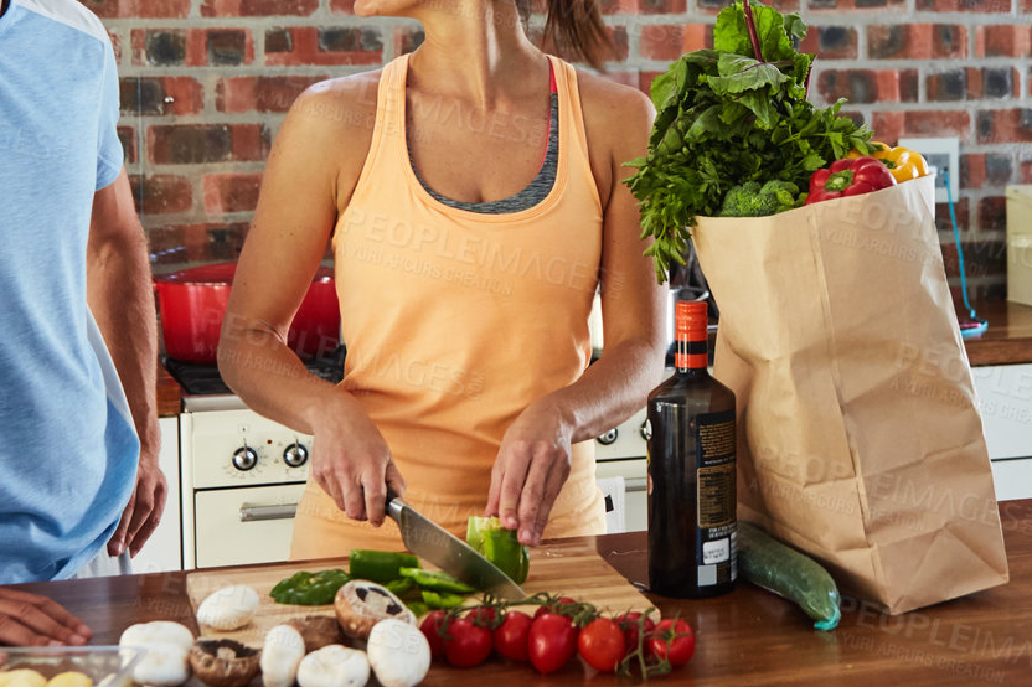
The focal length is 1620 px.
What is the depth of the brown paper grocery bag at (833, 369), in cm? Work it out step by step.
Endpoints: (811, 204), (891, 613)
Physical size ≈ 36.8 cm
Size in the image = √((891 - 811)² + (613 - 204)²) = 417 px
Depth = focal length × physical size / size in the image = 1620 × 36.8 / 417 = 143.0 cm
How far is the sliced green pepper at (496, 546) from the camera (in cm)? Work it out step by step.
Endpoints: (468, 519), (529, 568)
Physical size ≈ 7.1 cm
Size in the image = √((529 - 468)² + (568 - 519)²) = 78 px
Depth = focal length × physical size / size in the image = 1620 × 7.1 / 78 = 147.5 cm
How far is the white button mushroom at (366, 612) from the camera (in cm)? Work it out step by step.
Endpoints: (341, 628), (404, 603)
Physical size ≈ 5.6 cm
Size in the image = √((404 - 341)² + (628 - 603)²) = 68 px
Depth = focal length × physical size / size in the image = 1620 × 5.6 / 68 = 133.4 cm
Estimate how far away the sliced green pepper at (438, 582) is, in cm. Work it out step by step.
Endpoints: (403, 576), (473, 588)
Physical size ≈ 6.3 cm
Size in the image = √((473 - 403)² + (588 - 576)²) = 71 px
Depth = focal length × physical size / size in the image = 1620 × 6.3 / 71 = 143.7 cm
